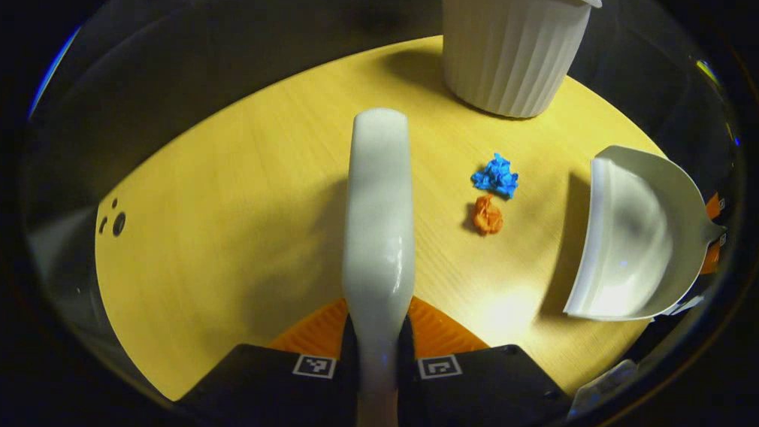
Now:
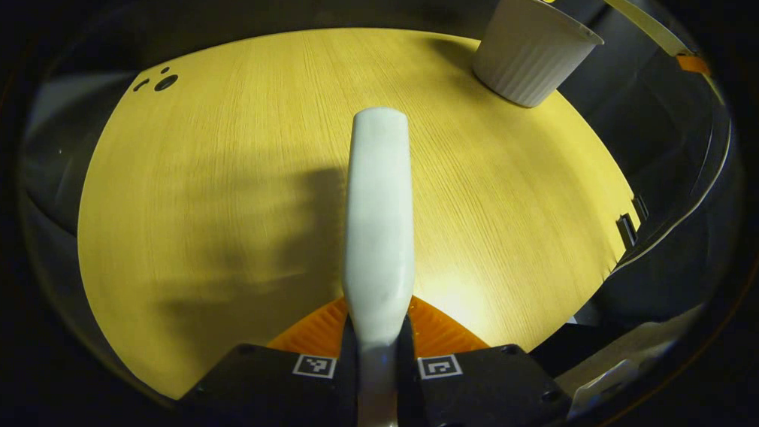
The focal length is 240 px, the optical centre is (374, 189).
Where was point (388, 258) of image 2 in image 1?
moved
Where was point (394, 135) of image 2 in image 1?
moved
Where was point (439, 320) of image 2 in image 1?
on the gripper
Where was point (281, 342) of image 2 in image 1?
on the gripper
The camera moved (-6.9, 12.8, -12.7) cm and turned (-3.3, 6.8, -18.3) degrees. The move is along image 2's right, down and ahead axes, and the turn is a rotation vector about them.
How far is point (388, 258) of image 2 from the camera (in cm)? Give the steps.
Match in image 1: it moved, so can't triangulate
Depth ≈ 10.4 cm
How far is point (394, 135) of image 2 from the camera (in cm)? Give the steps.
Match in image 1: it moved, so can't triangulate
Depth ≈ 13.6 cm
